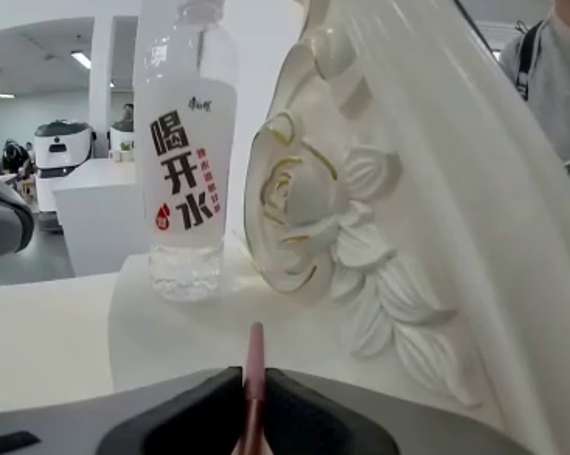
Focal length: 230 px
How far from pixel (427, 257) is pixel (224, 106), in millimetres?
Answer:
134 millimetres
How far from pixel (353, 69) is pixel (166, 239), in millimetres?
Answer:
150 millimetres
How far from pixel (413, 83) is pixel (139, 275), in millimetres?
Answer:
239 millimetres
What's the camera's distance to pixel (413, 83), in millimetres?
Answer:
82 millimetres
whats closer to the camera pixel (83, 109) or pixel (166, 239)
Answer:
Pixel (166, 239)
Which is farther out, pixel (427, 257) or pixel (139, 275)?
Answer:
Pixel (139, 275)
